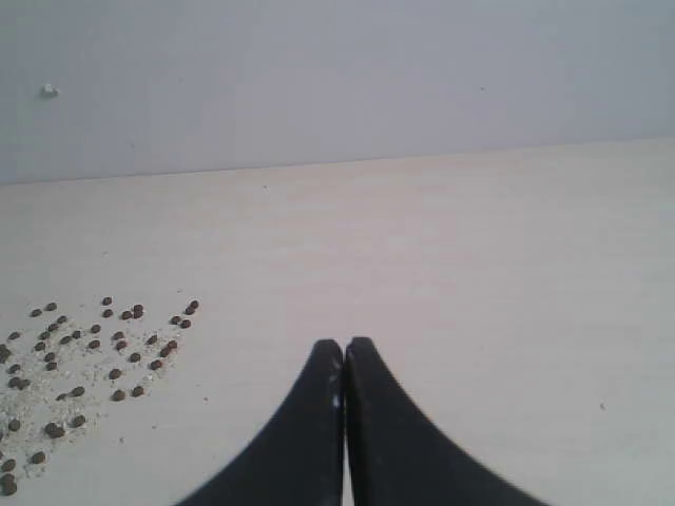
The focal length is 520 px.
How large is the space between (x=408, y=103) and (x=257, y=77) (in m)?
0.187

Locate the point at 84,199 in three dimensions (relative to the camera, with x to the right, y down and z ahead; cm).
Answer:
(-31.3, -4.1, 65.4)

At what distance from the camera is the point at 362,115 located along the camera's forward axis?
2.141 ft

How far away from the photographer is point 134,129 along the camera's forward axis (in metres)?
0.698

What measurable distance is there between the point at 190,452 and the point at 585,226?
0.401m

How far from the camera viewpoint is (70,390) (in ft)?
1.258

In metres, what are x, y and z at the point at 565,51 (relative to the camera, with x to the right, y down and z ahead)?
(0.255, -0.201, 0.582)

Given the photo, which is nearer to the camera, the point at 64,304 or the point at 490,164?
the point at 64,304

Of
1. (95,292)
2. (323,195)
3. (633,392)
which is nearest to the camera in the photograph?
(633,392)

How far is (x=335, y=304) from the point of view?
439 mm

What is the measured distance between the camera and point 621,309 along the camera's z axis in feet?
1.321

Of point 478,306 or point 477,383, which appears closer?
point 477,383

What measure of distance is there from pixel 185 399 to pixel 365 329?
142 mm

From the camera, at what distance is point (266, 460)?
72 millimetres

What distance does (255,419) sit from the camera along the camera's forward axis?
1.140 feet

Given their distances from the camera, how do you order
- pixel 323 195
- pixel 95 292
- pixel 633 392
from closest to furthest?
pixel 633 392
pixel 95 292
pixel 323 195

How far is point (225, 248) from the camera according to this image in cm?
53.0

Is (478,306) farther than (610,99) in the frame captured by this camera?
No

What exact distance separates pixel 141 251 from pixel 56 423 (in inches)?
8.35

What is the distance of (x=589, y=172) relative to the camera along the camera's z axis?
593 mm

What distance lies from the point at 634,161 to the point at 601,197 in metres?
0.102

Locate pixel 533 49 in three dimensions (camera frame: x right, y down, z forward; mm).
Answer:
(219, -204, 584)
